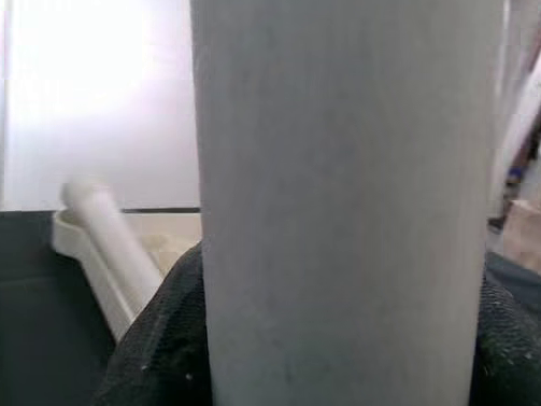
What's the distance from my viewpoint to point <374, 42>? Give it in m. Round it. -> 0.05 m
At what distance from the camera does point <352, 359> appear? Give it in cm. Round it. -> 5 cm
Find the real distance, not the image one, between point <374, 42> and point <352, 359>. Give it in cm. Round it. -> 4 cm
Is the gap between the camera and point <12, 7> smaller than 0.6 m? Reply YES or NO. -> NO
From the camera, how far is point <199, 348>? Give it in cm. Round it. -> 6 cm
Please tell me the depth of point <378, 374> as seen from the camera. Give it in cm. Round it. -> 5 cm
